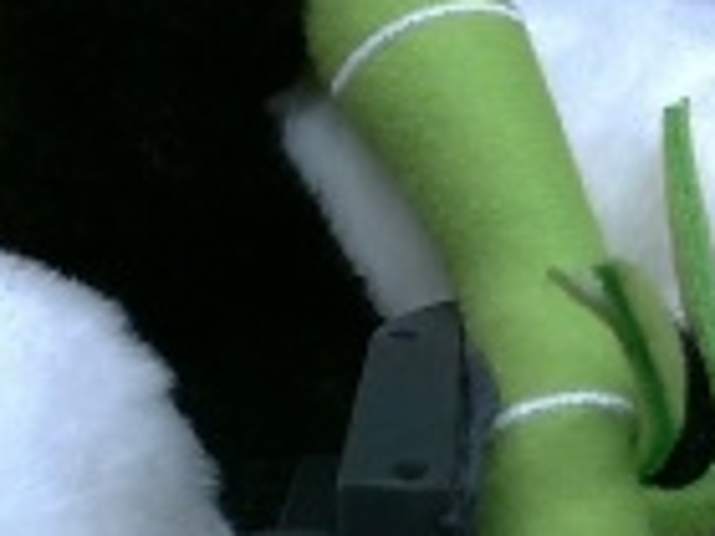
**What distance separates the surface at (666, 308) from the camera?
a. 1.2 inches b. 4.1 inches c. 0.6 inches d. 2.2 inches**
b

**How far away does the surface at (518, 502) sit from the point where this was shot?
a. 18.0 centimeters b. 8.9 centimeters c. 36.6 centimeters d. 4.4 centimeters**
b

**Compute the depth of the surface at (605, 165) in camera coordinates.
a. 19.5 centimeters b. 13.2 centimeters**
b

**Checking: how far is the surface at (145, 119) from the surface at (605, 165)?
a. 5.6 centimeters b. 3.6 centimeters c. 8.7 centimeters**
a

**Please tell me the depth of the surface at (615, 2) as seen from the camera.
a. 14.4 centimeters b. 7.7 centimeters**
a

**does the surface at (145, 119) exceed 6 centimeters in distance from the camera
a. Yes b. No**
a

